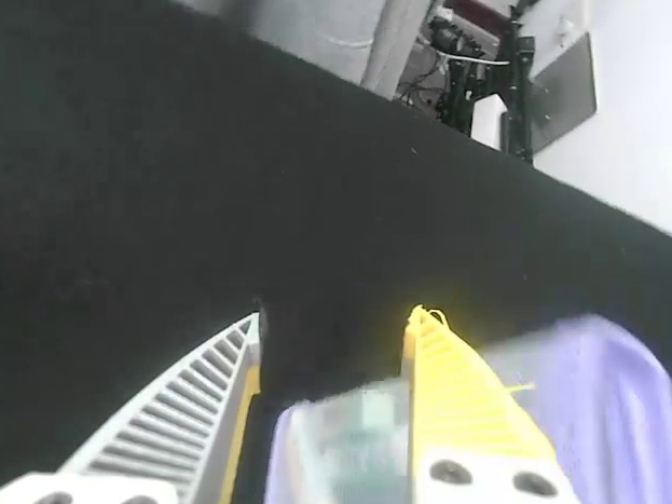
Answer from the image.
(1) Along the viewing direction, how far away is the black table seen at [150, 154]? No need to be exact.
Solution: 32 cm
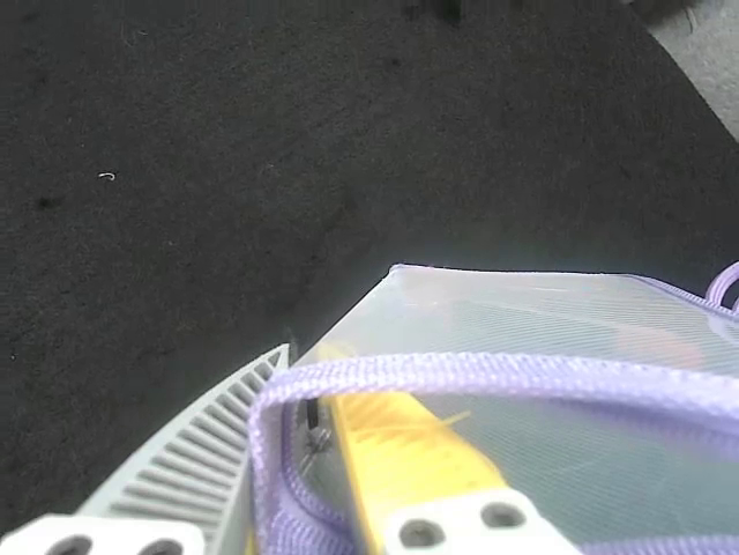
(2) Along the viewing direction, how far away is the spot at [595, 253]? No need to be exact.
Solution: 28 cm
